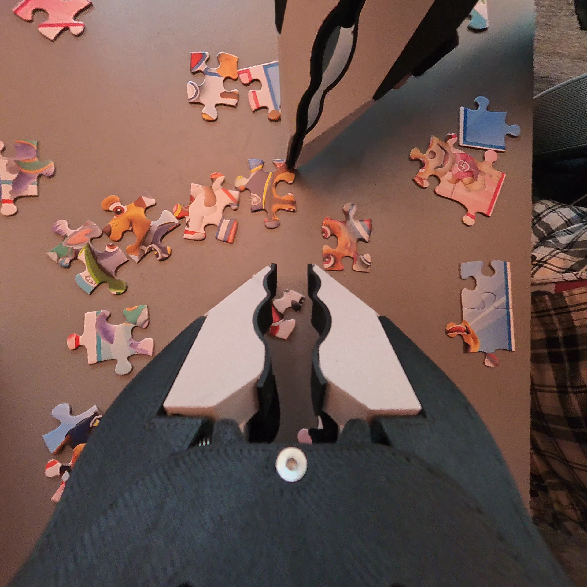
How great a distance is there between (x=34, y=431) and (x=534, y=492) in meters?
0.474

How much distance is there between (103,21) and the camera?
0.176 m

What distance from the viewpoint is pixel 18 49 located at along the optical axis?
16.9 centimetres

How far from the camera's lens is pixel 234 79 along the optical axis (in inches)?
7.12

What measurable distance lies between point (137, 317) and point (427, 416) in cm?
16.9

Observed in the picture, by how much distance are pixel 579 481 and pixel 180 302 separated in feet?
1.320

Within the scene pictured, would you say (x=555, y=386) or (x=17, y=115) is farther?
(x=555, y=386)

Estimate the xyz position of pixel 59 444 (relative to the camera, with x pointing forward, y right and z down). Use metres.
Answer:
(0.151, -0.143, 0.092)

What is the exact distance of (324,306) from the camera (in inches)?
3.91

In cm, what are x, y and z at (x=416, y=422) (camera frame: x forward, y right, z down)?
(6.0, 3.0, 3.2)

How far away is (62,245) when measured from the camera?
16.1 centimetres

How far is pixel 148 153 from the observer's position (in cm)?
17.1

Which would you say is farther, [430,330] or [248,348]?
[430,330]

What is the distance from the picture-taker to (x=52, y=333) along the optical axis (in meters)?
0.157

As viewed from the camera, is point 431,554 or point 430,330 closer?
point 431,554

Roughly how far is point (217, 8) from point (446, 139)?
0.199 meters

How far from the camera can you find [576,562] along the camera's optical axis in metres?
0.893

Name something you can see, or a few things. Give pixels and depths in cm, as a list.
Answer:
- brown table (397, 286): 17.9 cm
